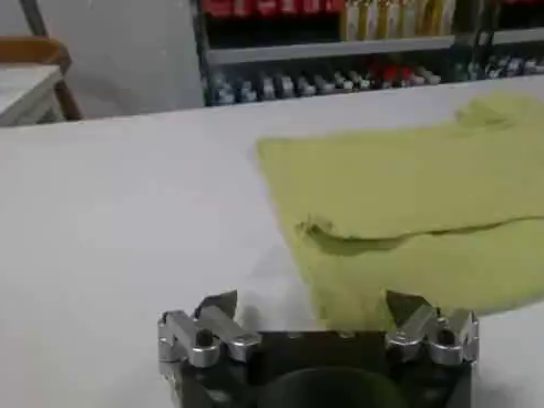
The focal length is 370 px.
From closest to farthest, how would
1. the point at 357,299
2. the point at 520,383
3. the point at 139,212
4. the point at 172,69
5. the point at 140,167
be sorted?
the point at 520,383 < the point at 357,299 < the point at 139,212 < the point at 140,167 < the point at 172,69

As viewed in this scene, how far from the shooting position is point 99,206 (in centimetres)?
34.4

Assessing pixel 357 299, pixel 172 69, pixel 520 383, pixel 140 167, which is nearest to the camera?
pixel 520 383

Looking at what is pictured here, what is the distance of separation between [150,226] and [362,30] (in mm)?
1183

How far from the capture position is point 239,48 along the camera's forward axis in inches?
46.28

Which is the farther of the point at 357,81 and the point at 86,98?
the point at 86,98

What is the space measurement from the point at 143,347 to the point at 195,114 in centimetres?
38.0

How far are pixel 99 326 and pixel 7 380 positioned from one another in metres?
0.05

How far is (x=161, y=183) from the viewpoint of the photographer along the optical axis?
0.37m

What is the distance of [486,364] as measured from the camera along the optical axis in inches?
7.57

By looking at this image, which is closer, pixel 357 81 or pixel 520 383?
pixel 520 383

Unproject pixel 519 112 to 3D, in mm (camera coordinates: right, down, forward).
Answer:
(341, -126, 484)

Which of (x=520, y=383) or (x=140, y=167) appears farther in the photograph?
(x=140, y=167)

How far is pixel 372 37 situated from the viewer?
1249 mm

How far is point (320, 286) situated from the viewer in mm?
246

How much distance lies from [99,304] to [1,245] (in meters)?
0.12

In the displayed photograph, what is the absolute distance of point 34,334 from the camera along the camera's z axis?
0.748ft

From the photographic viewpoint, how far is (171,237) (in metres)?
0.30

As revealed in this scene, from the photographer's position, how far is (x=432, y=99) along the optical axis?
1.801 ft

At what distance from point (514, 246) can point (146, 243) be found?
0.937 feet

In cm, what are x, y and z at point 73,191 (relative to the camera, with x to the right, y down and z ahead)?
(-19.5, -1.2, 36.9)

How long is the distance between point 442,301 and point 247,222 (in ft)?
0.53

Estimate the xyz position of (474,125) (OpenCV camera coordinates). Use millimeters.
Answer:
(262, -101, 458)
